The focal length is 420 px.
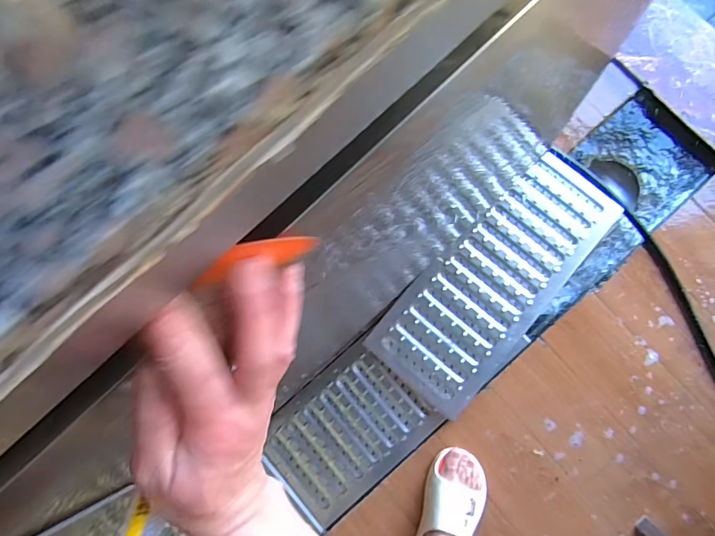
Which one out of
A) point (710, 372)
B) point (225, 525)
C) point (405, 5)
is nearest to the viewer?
point (405, 5)

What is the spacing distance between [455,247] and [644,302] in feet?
1.356

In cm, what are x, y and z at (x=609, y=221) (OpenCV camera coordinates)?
(53.5, -9.8, 84.2)

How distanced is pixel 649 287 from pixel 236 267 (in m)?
0.911

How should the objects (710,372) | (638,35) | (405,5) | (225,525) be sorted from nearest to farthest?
(405,5), (225,525), (710,372), (638,35)

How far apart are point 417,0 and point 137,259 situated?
0.397 feet

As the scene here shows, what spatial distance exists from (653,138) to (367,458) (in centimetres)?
93.8

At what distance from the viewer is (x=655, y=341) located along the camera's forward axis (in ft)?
2.681

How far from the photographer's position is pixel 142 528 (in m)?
0.242

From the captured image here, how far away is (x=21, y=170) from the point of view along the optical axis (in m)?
0.133

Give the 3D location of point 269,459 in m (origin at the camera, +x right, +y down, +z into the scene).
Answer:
(-0.178, 0.400, 0.906)

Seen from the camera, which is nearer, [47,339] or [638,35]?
[47,339]

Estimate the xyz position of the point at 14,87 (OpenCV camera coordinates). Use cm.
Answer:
(-10.0, -5.3, 13.7)

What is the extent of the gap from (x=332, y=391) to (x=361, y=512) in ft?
0.823

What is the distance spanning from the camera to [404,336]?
876 millimetres

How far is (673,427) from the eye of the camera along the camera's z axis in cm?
78.7

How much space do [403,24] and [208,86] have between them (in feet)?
0.216

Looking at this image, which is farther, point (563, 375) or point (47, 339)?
point (563, 375)

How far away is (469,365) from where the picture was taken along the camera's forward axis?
0.845 meters

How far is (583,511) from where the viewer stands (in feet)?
2.643

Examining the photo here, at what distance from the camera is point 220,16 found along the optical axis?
13.0cm

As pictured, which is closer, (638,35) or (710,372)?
(710,372)

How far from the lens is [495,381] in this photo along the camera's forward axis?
85.4 cm
